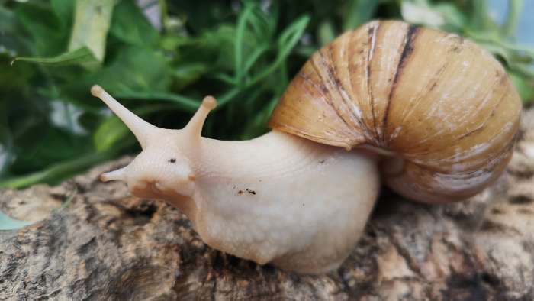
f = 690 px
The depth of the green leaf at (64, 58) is 20.2 cm.
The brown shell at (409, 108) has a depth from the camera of 18.4 cm.
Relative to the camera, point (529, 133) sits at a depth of 25.2 cm.
